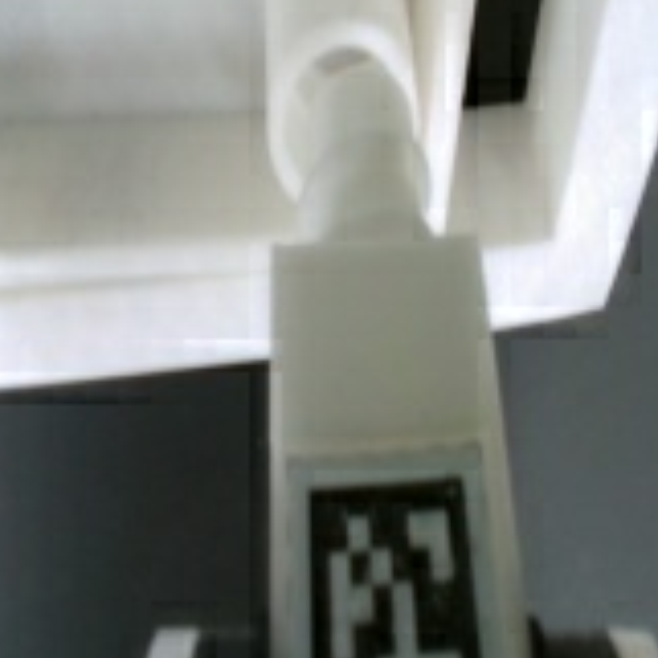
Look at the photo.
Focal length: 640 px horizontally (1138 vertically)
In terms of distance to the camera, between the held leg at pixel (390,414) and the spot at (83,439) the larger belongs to the spot at (83,439).
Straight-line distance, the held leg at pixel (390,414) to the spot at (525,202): 9.6 centimeters.
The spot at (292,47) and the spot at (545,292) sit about 7.8 centimeters from each other.
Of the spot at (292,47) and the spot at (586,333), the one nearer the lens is the spot at (292,47).
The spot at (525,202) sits 16.3 centimeters from the camera.
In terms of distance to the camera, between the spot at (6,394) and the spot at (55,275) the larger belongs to the spot at (6,394).
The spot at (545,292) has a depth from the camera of 16.8 centimeters.
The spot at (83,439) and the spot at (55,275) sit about 8.9 centimeters from each other.
